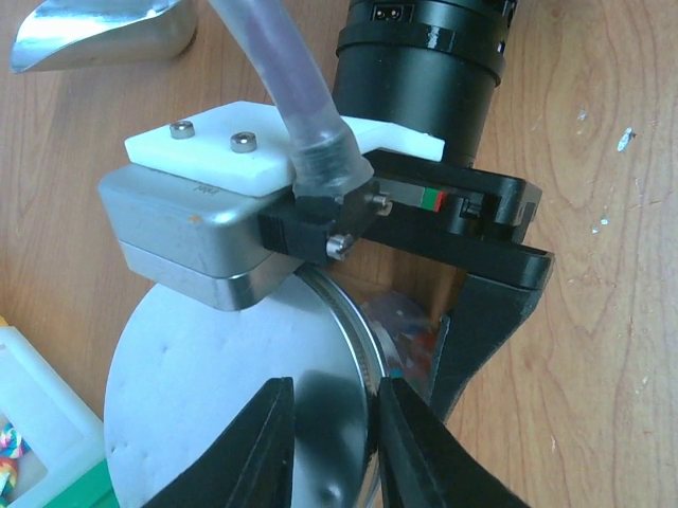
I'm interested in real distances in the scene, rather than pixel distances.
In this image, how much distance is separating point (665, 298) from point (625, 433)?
0.05 meters

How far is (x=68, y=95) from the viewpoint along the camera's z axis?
31.9 centimetres

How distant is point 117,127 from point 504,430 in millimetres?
303

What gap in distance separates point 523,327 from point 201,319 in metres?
0.13

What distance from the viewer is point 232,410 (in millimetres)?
103

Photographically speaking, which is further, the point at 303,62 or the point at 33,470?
the point at 33,470

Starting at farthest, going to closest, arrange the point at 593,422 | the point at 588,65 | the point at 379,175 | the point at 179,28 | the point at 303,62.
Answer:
the point at 179,28, the point at 588,65, the point at 593,422, the point at 379,175, the point at 303,62

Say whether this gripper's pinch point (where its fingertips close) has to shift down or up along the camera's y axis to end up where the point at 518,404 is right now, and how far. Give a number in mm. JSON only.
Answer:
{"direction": "down", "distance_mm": 26}

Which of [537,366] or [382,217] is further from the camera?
[537,366]

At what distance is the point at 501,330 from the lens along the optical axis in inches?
4.49

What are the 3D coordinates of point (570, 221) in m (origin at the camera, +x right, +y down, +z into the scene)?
(0.098, -0.014, 0.172)

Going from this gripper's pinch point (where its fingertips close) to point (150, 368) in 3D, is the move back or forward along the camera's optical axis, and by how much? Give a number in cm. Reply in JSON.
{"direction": "forward", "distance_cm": 2.1}

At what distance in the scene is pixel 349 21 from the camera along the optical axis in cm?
14.2

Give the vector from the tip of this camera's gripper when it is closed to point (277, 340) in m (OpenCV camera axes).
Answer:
(-0.015, -0.014, 0.005)

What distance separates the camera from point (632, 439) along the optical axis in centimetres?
15.2

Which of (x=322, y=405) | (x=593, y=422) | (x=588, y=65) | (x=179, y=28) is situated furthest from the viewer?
(x=179, y=28)

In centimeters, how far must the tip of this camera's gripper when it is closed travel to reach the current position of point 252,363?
2.3

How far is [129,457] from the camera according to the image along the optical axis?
11.5cm

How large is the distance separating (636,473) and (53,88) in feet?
1.43

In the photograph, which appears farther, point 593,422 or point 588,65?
point 588,65

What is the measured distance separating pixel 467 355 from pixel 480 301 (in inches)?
0.71

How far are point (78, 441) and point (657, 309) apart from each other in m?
0.27

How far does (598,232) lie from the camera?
167mm

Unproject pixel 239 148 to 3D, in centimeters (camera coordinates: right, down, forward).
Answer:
(-2.0, -2.2, 8.6)

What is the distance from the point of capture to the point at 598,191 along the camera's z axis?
170 mm

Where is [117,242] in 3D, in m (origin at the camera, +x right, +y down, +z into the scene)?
(-0.144, -0.009, 0.272)

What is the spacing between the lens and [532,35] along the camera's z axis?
190 millimetres
